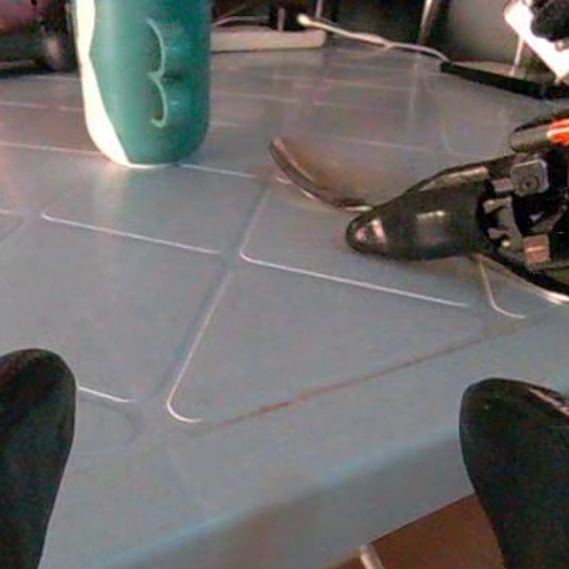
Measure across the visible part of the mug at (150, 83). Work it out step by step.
Real size ≈ 7.3 cm
Endpoints: (82, 83), (209, 83)
Apparent size = 209 − 82 = 127 px
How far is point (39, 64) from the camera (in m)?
0.623
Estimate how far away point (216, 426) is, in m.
0.169
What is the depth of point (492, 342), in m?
0.206
